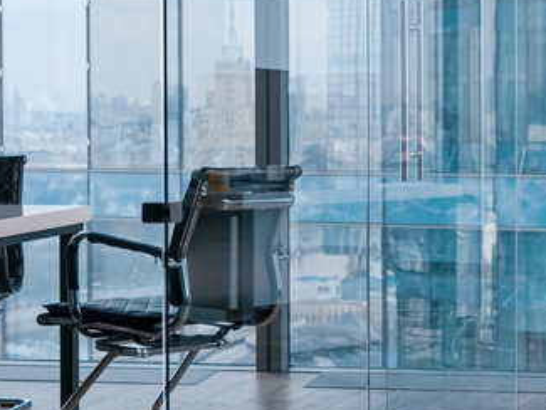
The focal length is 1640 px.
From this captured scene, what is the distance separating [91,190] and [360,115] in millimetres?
783

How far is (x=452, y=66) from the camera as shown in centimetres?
492

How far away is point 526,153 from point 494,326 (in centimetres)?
75

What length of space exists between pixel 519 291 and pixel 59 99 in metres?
1.91

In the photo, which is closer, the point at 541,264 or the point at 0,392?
the point at 0,392

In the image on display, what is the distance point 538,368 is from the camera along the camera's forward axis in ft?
19.6

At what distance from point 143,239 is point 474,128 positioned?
59.9 inches

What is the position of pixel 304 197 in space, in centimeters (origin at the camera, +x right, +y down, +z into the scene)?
(8, -2, 414)

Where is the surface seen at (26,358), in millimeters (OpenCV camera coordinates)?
(-668, 417, 4399)

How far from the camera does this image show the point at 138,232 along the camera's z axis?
3.86 m

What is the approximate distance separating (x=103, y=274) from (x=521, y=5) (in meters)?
2.24

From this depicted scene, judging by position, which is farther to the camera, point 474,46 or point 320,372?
point 474,46

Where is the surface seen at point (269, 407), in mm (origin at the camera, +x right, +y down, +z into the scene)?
(-10, 496, 4039)

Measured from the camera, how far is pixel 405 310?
184 inches

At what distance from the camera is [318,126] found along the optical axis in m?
4.19

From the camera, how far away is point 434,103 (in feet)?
15.8

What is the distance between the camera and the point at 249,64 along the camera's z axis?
3928 millimetres

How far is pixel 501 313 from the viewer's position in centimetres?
530

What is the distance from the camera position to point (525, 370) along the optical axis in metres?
5.90

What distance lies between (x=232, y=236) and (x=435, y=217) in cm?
108

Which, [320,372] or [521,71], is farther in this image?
[521,71]
